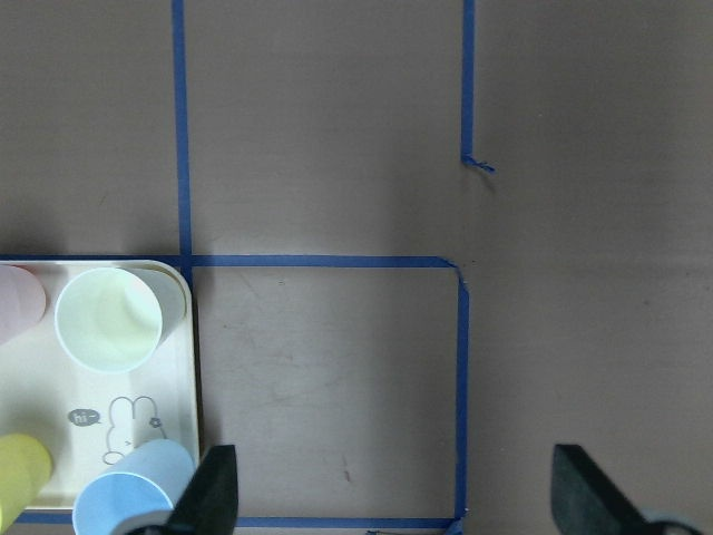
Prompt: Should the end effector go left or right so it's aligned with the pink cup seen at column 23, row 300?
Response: left

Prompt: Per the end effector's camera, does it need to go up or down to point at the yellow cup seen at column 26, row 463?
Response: down

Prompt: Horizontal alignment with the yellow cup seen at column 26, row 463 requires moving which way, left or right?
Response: left

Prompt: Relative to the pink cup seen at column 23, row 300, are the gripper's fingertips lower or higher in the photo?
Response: lower

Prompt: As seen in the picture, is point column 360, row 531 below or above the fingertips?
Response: below

